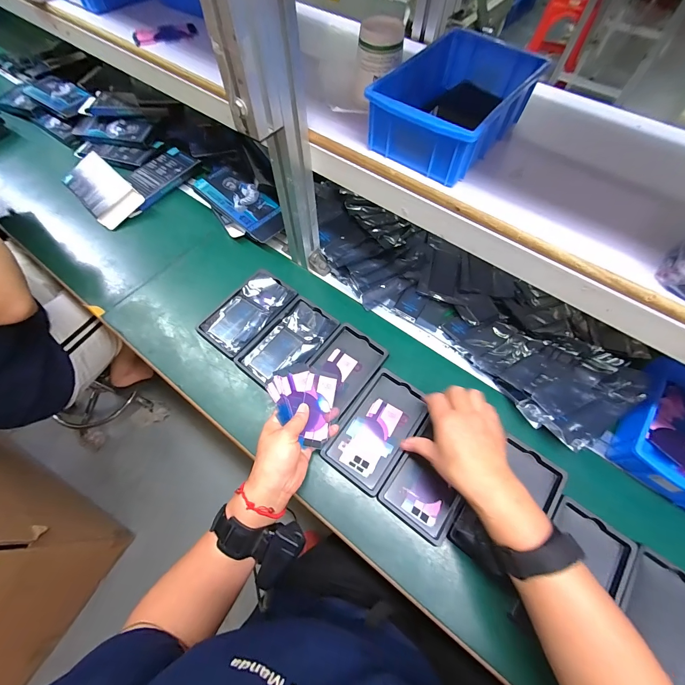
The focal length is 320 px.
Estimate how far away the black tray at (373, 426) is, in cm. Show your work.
Edges: (406, 383), (346, 477)
Real size ≈ 16.2 cm
Size in pixels = sqrt((406 - 346)^2 + (477 - 383)^2) = 112 px
Distance from the camera = focal length * real size / size in pixels = 320 * 16.2 / 112 = 46.3 cm
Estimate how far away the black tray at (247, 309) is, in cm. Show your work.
Edges: (213, 345), (282, 282)
Real size ≈ 16.0 cm
Size in pixels = sqrt((282 - 213)^2 + (345 - 282)^2) = 93 px
Distance from the camera = focal length * real size / size in pixels = 320 * 16.0 / 93 = 55.1 cm
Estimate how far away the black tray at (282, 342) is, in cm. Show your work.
Edges: (253, 379), (322, 312)
Real size ≈ 15.7 cm
Size in pixels = sqrt((322 - 253)^2 + (379 - 312)^2) = 96 px
Distance from the camera = focal length * real size / size in pixels = 320 * 15.7 / 96 = 52.3 cm
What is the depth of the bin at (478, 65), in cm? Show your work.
Edges: (483, 34), (407, 168)
Real size ≈ 18.2 cm
Size in pixels = sqrt((483 - 407)^2 + (168 - 34)^2) = 154 px
Distance from the camera = focal length * real size / size in pixels = 320 * 18.2 / 154 = 37.8 cm
